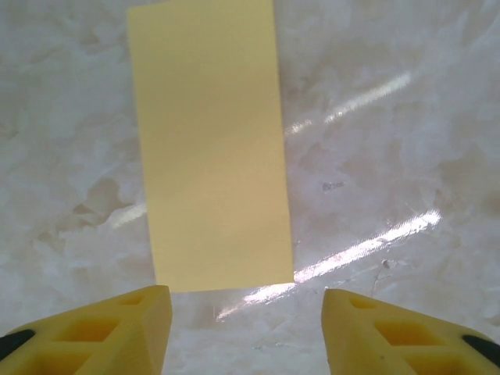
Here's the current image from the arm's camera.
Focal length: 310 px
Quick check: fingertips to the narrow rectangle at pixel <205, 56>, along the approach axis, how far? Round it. 15 centimetres or so.
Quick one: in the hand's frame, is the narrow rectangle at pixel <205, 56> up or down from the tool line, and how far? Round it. You'd move 6 centimetres up.
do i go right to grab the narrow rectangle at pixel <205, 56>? Nope
